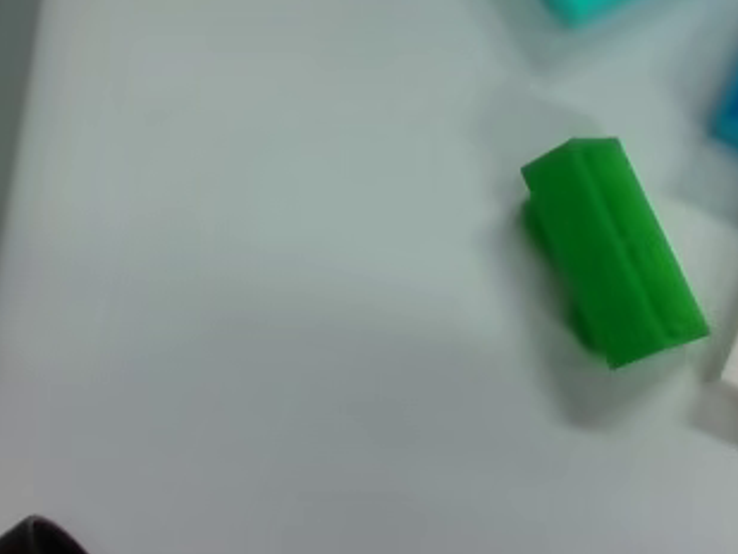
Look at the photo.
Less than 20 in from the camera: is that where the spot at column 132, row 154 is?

Yes

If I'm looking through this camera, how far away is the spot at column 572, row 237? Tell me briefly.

Somewhere near 8.0 in.

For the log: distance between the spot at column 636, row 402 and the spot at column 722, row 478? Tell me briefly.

They're about 0.6 in apart.

